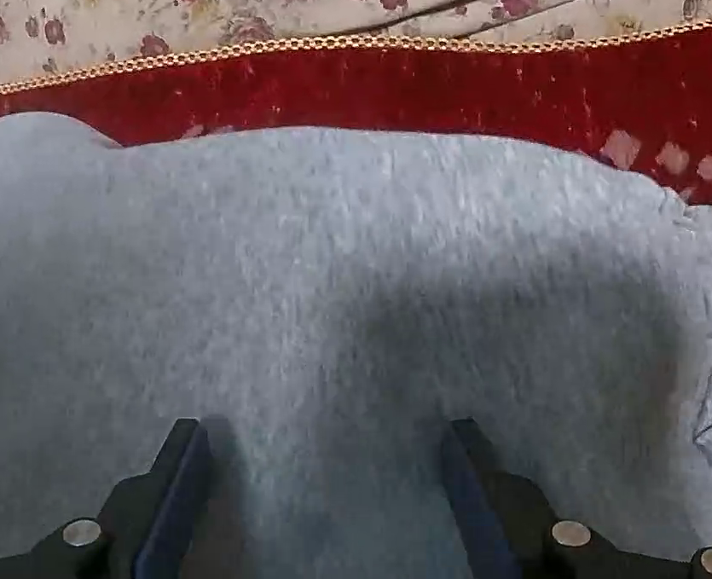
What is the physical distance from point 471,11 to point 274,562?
33.5cm

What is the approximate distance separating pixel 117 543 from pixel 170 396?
6.4 centimetres

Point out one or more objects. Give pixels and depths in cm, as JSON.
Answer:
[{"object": "light grey fleece pants", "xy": [263, 288], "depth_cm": 14.9}]

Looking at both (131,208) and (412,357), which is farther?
(131,208)

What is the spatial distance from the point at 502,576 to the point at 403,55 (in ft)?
1.034

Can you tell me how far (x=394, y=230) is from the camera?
0.152 meters

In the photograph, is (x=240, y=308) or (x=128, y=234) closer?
(x=240, y=308)

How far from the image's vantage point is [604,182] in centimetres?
14.9

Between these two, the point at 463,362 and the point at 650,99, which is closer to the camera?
the point at 463,362

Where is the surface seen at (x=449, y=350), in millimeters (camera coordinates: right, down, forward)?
(24, 15, 132)

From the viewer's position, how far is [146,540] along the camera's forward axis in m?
0.075

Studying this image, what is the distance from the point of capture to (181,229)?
0.166m

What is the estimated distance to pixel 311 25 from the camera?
0.322 metres

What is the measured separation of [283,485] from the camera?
4.59 inches

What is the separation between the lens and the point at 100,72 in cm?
33.8

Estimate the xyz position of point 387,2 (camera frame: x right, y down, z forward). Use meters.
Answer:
(0.023, -0.191, 0.312)

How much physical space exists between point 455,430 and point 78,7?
40.0 cm

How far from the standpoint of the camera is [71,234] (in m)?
0.175
